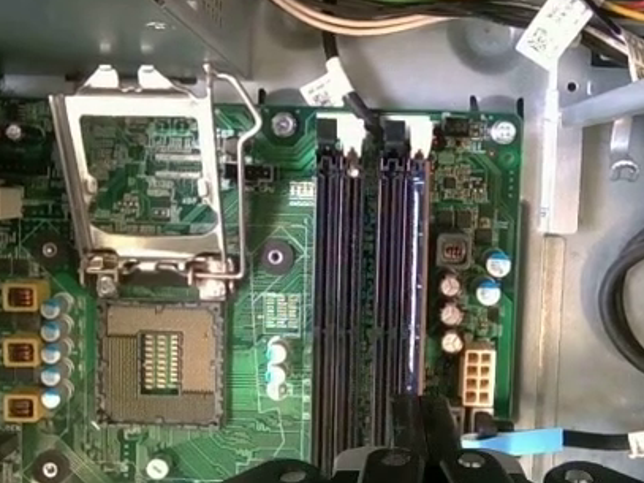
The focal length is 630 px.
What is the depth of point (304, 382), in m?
0.211
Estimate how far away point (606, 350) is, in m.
0.228
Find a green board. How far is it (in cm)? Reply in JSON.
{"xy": [279, 308], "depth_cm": 20.9}
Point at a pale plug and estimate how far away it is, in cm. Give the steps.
Pixel: (477, 377)
Edges: (478, 342), (478, 410)
Size in the image = 410 − 342 = 68 px
Actual size ≈ 2.2 cm
Distance from the camera = focal length × actual size ÷ size in the image = 630 × 2.2 ÷ 68 = 20.4 cm
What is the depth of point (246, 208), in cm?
19.6
